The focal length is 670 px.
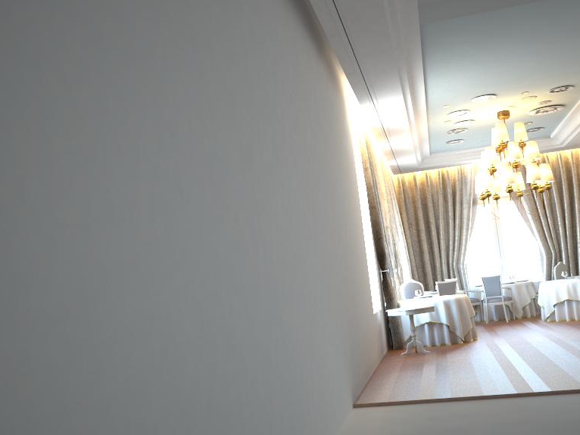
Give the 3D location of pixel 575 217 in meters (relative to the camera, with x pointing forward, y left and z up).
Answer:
(17.43, -7.31, 0.00)

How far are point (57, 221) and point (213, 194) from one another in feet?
5.05

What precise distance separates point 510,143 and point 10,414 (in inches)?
481

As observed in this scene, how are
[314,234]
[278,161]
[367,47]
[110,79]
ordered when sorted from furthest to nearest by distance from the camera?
[367,47] > [314,234] > [278,161] > [110,79]

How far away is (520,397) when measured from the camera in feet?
22.6

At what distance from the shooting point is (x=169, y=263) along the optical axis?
2.81m

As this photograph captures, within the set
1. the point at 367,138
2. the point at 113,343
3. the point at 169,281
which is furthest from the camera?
the point at 367,138

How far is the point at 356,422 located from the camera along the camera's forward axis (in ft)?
21.4

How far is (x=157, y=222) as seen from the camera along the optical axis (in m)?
2.74

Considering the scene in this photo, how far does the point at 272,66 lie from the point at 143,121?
9.40 ft

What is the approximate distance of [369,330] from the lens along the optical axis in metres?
9.73

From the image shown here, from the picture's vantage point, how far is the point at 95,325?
7.02 ft

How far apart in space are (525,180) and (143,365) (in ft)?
55.1

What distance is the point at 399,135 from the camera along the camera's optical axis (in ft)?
43.6

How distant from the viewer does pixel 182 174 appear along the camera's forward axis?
10.2 ft

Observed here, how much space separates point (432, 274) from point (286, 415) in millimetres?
14426

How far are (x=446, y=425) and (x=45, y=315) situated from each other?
488 cm

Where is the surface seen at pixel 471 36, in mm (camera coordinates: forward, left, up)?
(8892, -2366, 2362)

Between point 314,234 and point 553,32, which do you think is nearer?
point 314,234

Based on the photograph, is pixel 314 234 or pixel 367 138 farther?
pixel 367 138

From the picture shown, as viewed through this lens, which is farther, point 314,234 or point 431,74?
point 431,74

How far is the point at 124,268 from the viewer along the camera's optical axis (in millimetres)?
2393

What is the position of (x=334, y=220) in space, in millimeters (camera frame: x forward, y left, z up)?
(7741, -508, -36)
